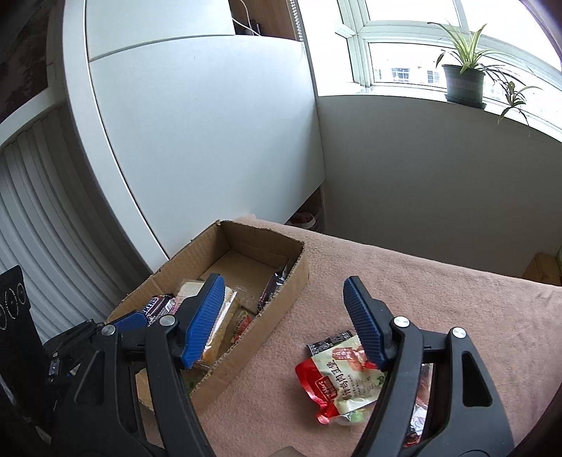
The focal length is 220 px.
The 3D distance between the dark packet near (327, 343) and the pink cloth-covered table near (422, 281) comes to 0.152 m.
The 3D distance between the point at (404, 250) and the point at (129, 108) comes to 0.932 m.
The 3D distance between the point at (461, 271) and the point at (419, 75) comes to 1.264 m.
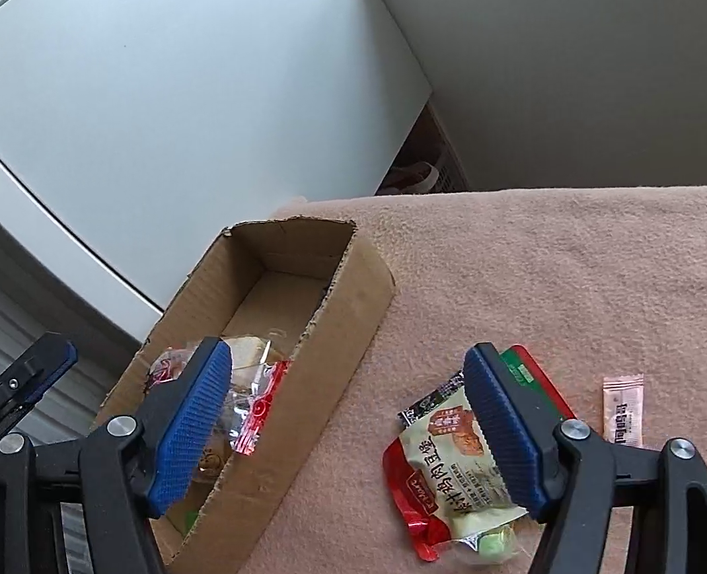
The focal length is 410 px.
The 3D distance between the cardboard box near (310, 407) and the pinkish fleece blanket near (638, 286) comes to 0.203 m.
The 3D distance between the light green candy near (496, 543) and the slim pink sachet near (623, 411) comes to 0.085 m.
The 3D distance between the cream-and-red bean-snack pouch near (463, 467) and the point at (408, 62) comes to 0.695 m.
